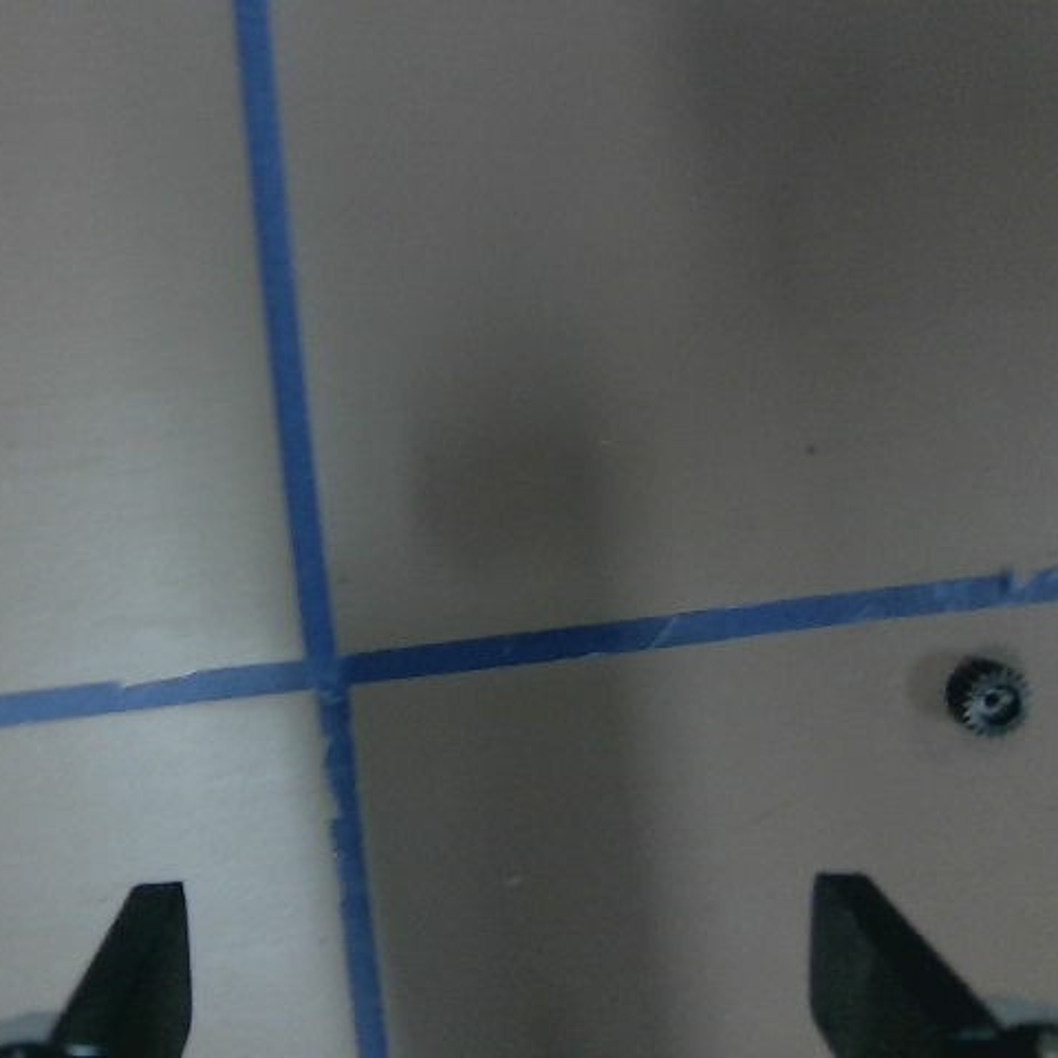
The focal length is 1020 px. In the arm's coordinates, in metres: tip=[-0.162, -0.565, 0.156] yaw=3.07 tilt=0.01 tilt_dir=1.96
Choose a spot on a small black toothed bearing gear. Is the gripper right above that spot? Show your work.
Small black toothed bearing gear: pixel (988, 695)
Spot straight below the gripper: (455, 659)
Gap right in the picture ≈ 0.162 m
Gap up in the picture ≈ -0.014 m
Picture right, in the arm's axes = (cos(yaw), sin(yaw)) = (cos(3.07), sin(3.07)) = (-0.997, 0.072)
Picture up, in the arm's axes = (-sin(yaw), cos(yaw)) = (-0.072, -0.997)
Move = gap right * picture right + gap up * picture up = 0.162 * (-0.997, 0.072) + (-0.014) * (-0.072, -0.997) = (-0.161, 0.026) m
Goal = tip + move = (-0.162, -0.565) + (-0.161, 0.026) = (-0.323, -0.539) m
Length of the move = sqrt((-0.161)^2 + 0.026^2) = 0.163 m
Lined up (within 0.02 m)? 0.163 >= 0.02, so no
